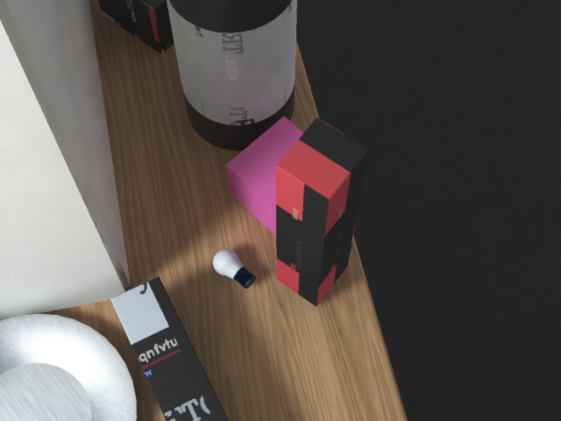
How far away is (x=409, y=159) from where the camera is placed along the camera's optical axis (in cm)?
141.6

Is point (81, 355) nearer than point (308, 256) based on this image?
No

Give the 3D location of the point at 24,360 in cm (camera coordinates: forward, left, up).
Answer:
(63.1, 18.1, -10.6)

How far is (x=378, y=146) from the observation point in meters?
1.43

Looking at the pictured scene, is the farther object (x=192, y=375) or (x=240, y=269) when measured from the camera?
(x=240, y=269)

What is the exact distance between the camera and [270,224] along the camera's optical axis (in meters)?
0.67

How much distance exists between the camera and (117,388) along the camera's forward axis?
2.016ft

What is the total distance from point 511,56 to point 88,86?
102.9cm

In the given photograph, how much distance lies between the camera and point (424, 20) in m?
1.53

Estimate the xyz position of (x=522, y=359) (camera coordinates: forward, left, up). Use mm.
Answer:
(1278, -348, -213)

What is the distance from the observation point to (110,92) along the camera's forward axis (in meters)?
0.73

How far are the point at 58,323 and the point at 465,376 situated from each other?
0.78 meters

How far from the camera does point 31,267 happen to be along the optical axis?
577 millimetres

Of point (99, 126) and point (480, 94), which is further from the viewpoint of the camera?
point (480, 94)

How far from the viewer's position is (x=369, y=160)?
4.641 ft

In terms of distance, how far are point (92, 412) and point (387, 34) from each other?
105.1cm

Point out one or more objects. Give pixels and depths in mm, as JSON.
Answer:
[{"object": "bulb", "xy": [232, 267], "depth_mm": 649}]

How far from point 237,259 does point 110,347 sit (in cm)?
11.1
